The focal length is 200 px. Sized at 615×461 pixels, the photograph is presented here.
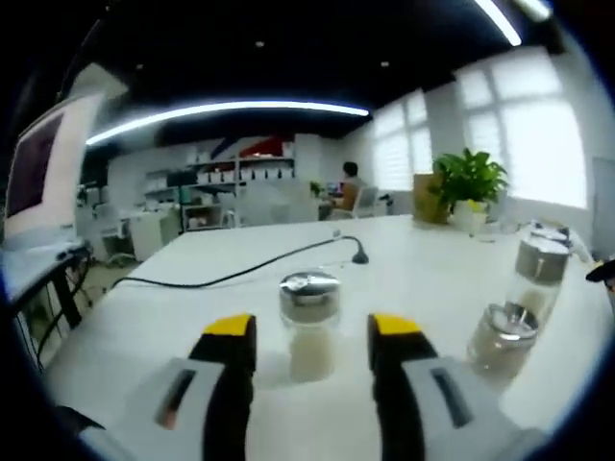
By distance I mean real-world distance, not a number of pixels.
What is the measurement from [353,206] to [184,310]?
242.2 cm

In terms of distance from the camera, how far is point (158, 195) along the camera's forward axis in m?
3.673

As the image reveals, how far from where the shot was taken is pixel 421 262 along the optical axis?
0.398m

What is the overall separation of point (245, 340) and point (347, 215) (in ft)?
8.297

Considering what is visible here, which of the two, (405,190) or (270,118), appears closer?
(405,190)

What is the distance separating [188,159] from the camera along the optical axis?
4.053m

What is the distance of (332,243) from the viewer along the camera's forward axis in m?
0.588

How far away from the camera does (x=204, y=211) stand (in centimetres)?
446.4

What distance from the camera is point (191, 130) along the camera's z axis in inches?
158.08

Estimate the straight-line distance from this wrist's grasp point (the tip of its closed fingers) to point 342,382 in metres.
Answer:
0.085

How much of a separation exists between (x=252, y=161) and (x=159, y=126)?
2.780 meters

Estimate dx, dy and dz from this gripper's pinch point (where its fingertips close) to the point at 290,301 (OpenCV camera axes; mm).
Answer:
(-12, -2, 2)

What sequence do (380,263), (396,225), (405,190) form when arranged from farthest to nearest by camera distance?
(405,190)
(396,225)
(380,263)

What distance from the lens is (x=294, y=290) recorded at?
0.131m

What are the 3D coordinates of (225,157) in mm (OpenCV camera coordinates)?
(-2188, -1766, 4450)

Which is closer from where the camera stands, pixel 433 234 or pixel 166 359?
pixel 166 359

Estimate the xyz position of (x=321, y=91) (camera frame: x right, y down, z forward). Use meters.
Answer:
(0.159, -2.591, 3.187)

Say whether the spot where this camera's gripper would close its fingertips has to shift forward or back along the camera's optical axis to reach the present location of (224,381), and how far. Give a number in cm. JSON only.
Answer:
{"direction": "back", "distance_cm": 7.5}

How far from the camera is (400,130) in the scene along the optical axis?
3.082 meters

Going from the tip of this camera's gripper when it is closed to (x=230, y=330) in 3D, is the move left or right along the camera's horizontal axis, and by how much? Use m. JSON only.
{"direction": "left", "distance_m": 0.039}

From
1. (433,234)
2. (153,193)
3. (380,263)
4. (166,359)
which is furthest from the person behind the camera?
(153,193)

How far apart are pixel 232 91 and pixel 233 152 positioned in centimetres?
194.3

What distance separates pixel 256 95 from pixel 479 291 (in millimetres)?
4092

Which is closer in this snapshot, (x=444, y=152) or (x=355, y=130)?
(x=444, y=152)

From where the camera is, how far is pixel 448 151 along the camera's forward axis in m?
2.192

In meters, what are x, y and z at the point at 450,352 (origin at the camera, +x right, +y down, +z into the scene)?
(0.139, 0.127, 0.138)

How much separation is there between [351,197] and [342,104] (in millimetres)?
2523
